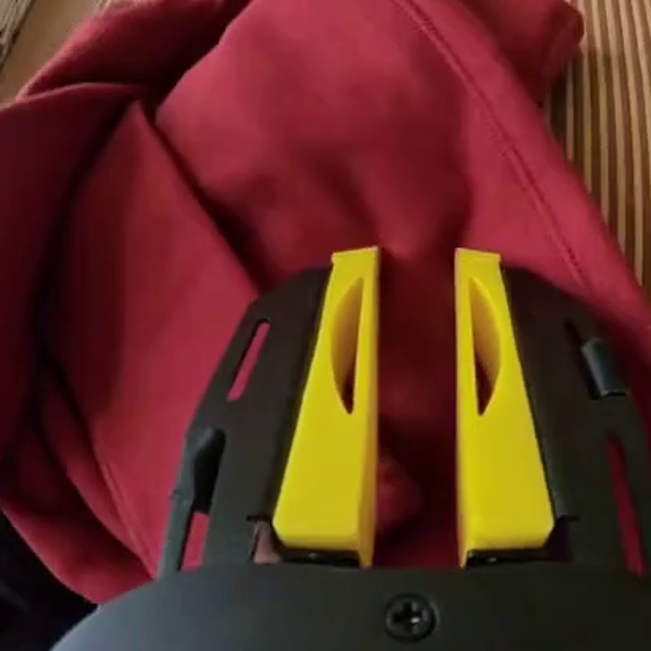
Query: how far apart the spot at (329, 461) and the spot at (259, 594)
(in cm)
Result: ~2.6 cm
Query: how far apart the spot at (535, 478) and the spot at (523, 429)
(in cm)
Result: ~1.0 cm
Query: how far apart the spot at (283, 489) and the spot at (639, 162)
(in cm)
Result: ~19.9 cm
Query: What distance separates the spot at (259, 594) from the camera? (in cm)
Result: ~5.3 cm
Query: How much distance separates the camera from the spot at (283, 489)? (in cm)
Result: ~7.2 cm
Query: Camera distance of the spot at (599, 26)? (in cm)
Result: ~17.3 cm
